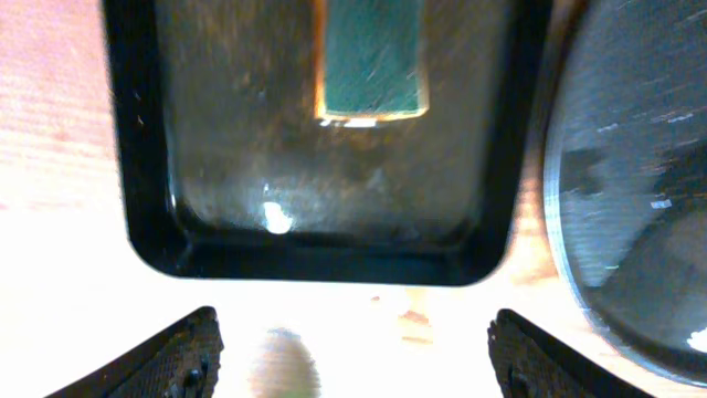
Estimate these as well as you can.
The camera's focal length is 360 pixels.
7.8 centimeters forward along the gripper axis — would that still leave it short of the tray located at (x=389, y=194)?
yes

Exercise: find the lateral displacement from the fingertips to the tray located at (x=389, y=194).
2.0 centimeters right

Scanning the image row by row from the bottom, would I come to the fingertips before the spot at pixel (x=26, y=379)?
no

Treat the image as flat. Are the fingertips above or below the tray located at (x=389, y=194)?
below

